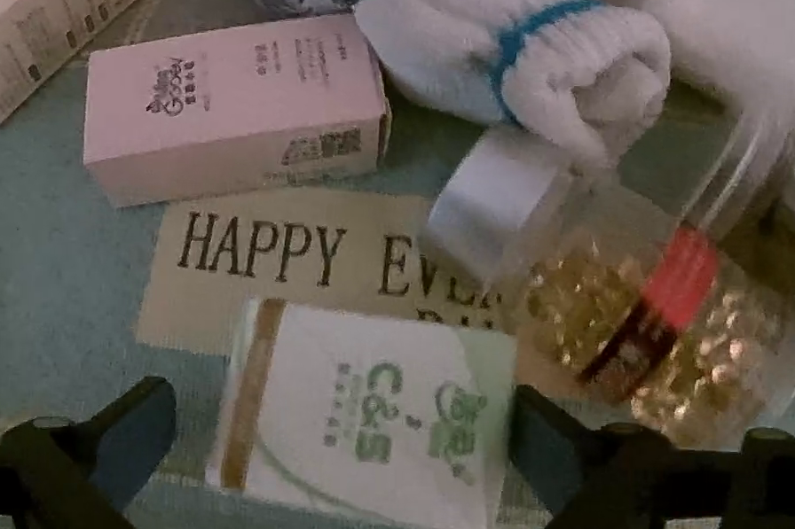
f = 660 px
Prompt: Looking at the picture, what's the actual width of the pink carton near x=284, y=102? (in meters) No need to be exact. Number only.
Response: 0.05

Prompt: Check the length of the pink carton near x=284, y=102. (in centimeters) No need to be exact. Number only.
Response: 8

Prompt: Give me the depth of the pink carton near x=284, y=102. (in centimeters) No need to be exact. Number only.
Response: 16

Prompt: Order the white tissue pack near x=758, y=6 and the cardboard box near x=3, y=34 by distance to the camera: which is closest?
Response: white tissue pack

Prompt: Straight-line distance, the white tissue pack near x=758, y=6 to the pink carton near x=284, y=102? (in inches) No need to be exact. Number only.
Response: 5

